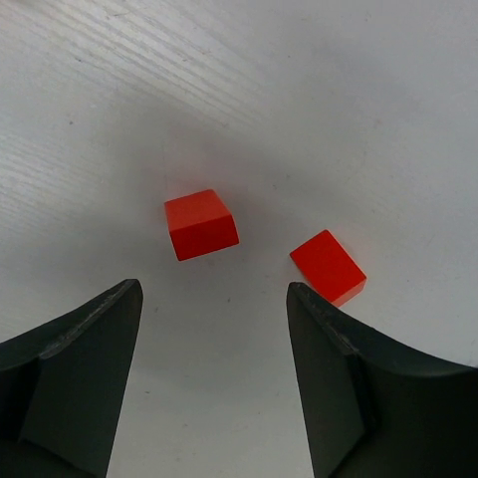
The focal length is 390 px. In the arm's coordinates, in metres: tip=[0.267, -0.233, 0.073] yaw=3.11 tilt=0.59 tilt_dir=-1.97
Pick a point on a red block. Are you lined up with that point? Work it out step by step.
Red block: at (202, 228)
Where the gripper would land: (192, 243)
Error right in the image ~ -0.003 m
Error up in the image ~ 0.023 m
Image right, in the arm's axes = (cos(yaw), sin(yaw)) = (cos(3.11), sin(3.11)) = (-1.000, 0.032)
Image up, in the arm's axes = (-sin(yaw), cos(yaw)) = (-0.032, -1.000)
Move = error right * image right + error up * image up = -0.003 * (-1.000, 0.032) + 0.023 * (-0.032, -1.000) = (0.002, -0.023) m
New position = tip + move = (0.267, -0.233) + (0.002, -0.023) = (0.269, -0.256) m
Distance to move = sqrt(0.002**2 + (-0.023)**2) = 0.023 m
Lined up (within 0.02 m)? 0.023 >= 0.02, so no
